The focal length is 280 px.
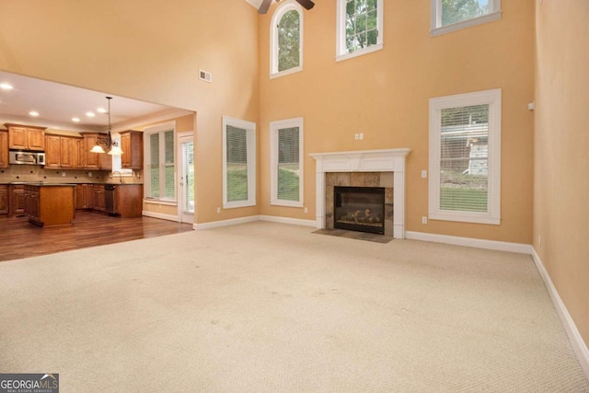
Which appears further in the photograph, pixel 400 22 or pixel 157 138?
pixel 157 138

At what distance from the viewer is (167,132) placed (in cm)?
781

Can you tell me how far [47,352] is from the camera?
179 cm

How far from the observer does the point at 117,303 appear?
2516 millimetres

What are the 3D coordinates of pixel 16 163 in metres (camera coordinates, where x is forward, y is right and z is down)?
(8.45, -8.40, -1.00)

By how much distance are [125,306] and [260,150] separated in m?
5.51

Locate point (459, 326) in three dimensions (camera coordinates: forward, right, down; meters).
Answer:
(2.15, 1.27, 1.00)

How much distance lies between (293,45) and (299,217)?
4.27 m

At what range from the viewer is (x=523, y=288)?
291cm

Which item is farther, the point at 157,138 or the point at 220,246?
the point at 157,138

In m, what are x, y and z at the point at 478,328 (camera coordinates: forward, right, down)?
(2.13, 1.40, 1.00)

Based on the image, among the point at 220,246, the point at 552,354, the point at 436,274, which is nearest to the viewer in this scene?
the point at 552,354

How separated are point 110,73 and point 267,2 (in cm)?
283

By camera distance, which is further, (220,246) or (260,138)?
(260,138)

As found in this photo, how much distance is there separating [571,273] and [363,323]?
60.7 inches

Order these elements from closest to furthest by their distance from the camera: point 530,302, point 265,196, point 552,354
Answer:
point 552,354 < point 530,302 < point 265,196

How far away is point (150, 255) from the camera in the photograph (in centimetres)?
409

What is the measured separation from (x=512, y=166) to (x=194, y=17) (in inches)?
259

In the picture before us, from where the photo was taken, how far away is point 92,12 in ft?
14.4

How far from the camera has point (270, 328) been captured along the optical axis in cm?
210

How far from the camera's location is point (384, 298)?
265cm

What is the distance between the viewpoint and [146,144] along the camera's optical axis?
8.38 m

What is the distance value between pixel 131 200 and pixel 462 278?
8.31m
